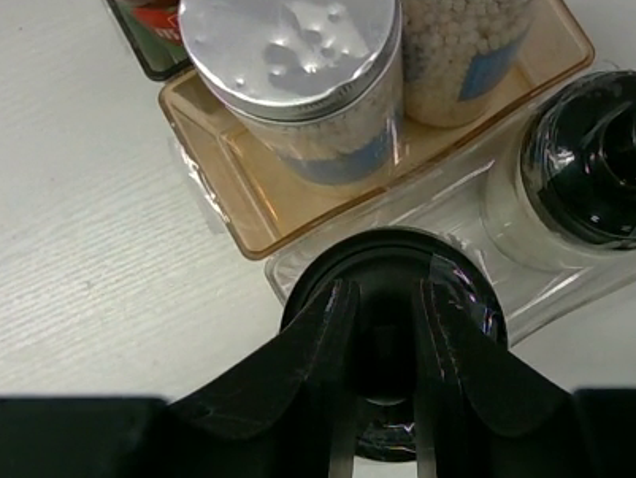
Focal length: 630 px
Operator: Tell me the distance from the camera to the point near (392, 258). [cm]
Robot: 16.1 centimeters
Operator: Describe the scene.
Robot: A dark gripper reaches down over a round black lid on a pale surface. Nearby, containers sit in a translucent amber tray and a clear tray. One of the containers has a shiny silver lid.
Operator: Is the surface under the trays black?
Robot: No, the surface is pale, close to white.
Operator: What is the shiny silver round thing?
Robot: A jar lid
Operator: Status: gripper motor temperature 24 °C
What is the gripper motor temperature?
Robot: The gripper motor temperature is 24 °C.
